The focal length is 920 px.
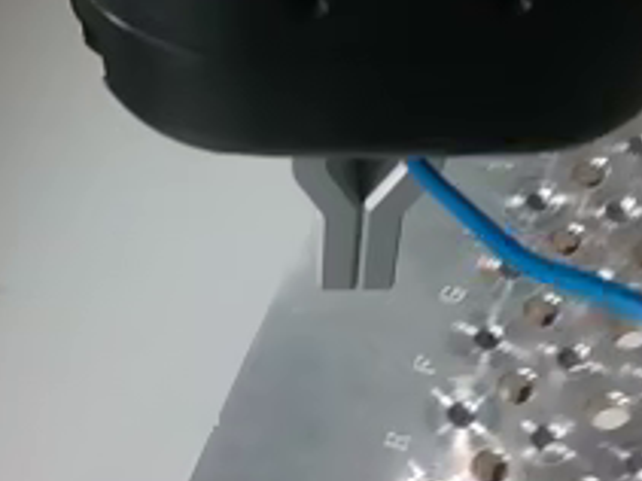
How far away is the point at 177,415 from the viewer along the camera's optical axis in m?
1.065

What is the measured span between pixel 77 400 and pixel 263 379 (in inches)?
37.01

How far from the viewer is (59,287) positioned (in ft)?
4.037

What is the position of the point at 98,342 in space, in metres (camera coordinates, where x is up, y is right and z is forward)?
(-0.129, -0.280, 1.157)

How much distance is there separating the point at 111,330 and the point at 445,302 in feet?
3.203

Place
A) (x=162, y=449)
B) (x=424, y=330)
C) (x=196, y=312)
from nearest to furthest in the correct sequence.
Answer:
1. (x=424, y=330)
2. (x=162, y=449)
3. (x=196, y=312)

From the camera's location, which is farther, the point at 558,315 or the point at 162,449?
the point at 162,449

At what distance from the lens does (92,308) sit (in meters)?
1.188

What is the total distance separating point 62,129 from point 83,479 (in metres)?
0.566

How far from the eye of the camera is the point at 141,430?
1.072 metres

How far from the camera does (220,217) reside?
3.906ft

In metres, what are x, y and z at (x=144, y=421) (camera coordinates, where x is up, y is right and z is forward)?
(-0.212, -0.207, 1.076)

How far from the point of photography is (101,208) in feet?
4.193

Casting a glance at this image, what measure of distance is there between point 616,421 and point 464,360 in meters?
0.037

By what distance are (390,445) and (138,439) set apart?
2.941 feet

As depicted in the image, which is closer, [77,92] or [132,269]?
[132,269]

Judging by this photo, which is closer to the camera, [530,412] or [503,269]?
[530,412]

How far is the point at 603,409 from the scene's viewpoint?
0.677ft

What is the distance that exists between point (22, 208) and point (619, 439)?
124.4cm

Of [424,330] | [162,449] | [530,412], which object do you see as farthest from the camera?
[162,449]

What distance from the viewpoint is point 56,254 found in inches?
49.75

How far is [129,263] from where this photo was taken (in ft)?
3.955

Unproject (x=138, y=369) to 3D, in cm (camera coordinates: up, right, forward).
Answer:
(-15.7, -22.2, 111.4)
